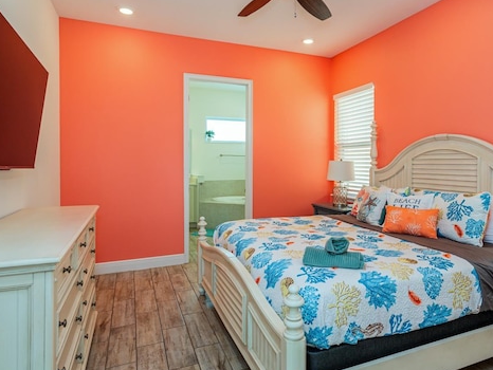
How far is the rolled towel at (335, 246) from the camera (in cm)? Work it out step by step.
Edges: (324, 245), (349, 245)
Actual span: about 13.9 cm
Span in pixels = 349 - 324 = 25 px
Focal length: about 320 px
Distance from the camera = focal length * actual span / span in pixels = 320 * 13.9 / 25 = 177.9 cm
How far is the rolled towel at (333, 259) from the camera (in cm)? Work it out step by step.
Edges: (303, 255), (364, 262)
Actual span: about 33.9 cm
Span in pixels = sqrt((364 - 303)^2 + (262 - 255)^2) = 61 px
Distance from the camera = focal length * actual span / span in pixels = 320 * 33.9 / 61 = 177.8 cm
